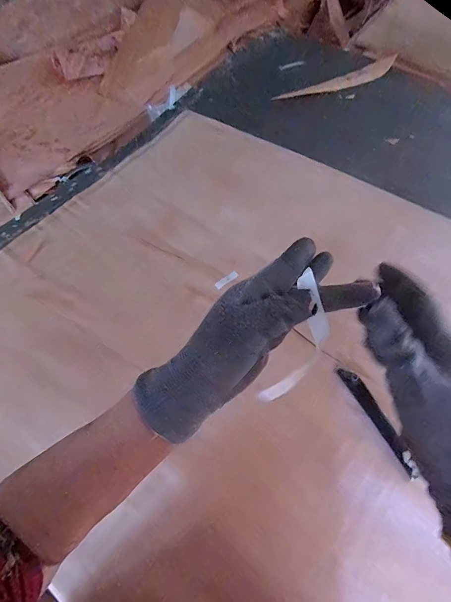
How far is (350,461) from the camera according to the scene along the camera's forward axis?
1.487ft

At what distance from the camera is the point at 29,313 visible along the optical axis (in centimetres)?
60.1

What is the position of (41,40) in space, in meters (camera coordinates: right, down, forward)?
(-1.054, -1.490, 1.933)

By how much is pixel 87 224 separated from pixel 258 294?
570 millimetres

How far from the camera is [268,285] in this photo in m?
0.241

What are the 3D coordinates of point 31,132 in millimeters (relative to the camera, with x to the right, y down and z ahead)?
(-853, -742, 1489)

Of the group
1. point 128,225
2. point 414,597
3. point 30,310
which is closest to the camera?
point 414,597

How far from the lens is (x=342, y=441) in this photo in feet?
1.519

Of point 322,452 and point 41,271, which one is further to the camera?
point 41,271

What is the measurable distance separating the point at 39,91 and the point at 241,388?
206.2cm

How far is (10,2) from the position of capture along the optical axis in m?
1.698

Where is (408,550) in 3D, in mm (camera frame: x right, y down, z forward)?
(216, 294, 398)

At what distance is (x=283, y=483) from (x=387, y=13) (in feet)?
8.072

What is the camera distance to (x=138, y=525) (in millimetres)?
441

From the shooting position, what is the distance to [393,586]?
388 millimetres

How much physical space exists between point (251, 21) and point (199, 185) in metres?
1.782

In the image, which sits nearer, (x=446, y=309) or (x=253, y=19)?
(x=446, y=309)

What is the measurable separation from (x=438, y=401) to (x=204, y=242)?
54.1cm

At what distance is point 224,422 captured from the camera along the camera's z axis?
1.581ft

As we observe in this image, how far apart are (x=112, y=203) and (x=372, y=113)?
29.66 inches

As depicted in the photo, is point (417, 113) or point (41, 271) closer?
point (41, 271)

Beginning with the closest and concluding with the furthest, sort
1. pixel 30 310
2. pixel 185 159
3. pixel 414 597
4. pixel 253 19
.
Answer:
pixel 414 597, pixel 30 310, pixel 185 159, pixel 253 19

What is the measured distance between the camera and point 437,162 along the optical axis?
1001mm
